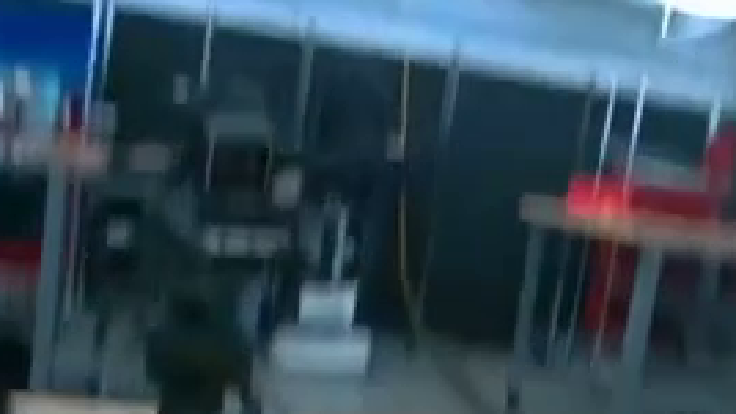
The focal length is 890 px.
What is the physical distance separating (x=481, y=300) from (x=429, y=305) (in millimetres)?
216

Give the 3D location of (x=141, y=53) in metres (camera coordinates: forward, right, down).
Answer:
(3.564, -0.881, -0.592)

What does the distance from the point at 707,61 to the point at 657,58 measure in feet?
0.685

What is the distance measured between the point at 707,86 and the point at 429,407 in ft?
6.043

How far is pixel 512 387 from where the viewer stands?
129.80 inches

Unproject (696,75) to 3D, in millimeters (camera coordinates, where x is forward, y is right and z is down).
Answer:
(3720, 1370, -544)

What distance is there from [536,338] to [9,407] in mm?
3040

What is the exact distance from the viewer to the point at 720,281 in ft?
10.233

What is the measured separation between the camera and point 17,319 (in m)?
2.376

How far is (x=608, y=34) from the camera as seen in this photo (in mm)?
3728

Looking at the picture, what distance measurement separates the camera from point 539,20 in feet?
12.228

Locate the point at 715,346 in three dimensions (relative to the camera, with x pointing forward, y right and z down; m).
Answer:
(3.136, 1.257, 0.507)

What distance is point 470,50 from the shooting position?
371.5 centimetres

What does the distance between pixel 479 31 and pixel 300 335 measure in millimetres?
1460

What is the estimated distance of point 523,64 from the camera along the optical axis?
3.715 metres

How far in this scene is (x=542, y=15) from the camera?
3728 millimetres

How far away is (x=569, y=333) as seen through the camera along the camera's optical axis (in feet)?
11.478
